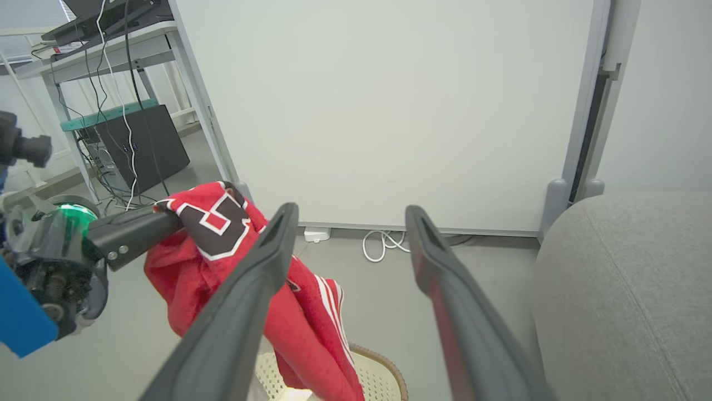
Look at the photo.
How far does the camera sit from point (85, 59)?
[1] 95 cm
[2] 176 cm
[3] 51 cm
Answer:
1
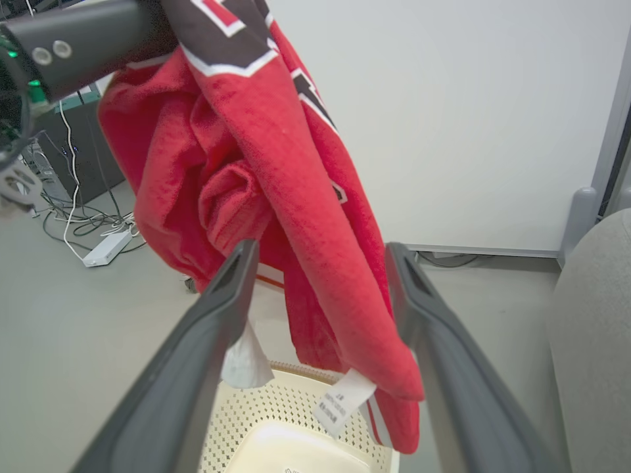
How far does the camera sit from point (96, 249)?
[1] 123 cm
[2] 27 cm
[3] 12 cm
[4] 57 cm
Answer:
1
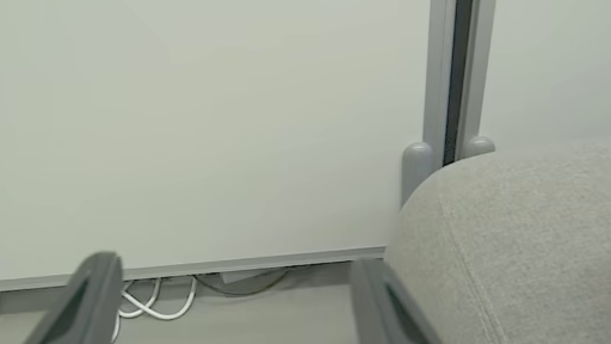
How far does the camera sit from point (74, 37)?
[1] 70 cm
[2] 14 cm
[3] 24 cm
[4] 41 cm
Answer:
1
